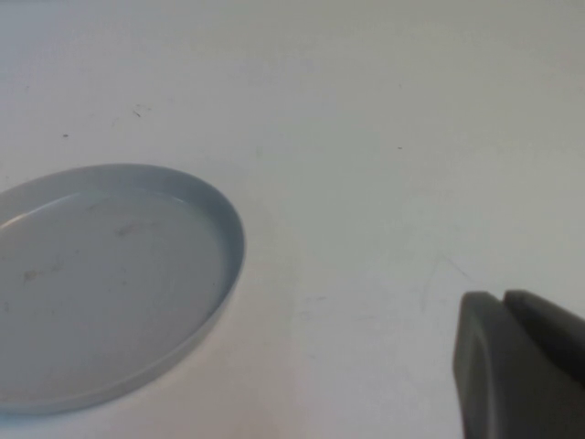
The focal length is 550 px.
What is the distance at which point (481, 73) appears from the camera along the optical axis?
487 millimetres

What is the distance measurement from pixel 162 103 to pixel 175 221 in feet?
0.513

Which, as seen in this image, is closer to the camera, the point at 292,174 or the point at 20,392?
the point at 20,392

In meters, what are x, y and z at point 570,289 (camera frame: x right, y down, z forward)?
(0.152, 0.034, 0.294)

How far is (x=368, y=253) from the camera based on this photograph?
0.319 metres

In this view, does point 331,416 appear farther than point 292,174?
No

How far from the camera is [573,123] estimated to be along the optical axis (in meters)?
0.419

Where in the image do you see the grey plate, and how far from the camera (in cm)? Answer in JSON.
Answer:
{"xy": [119, 273], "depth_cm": 31.3}

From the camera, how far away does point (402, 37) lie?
1.808 ft

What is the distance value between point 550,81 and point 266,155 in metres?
0.259

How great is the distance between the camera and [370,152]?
0.398m

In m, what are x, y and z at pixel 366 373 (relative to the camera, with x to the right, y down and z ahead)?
(0.038, 0.069, 0.258)

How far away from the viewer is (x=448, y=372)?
0.258 metres

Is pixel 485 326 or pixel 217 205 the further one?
pixel 217 205

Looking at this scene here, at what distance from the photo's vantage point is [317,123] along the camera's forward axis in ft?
1.414

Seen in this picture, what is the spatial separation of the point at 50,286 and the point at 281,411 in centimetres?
15.1

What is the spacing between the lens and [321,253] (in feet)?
1.050

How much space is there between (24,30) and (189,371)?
1.591ft
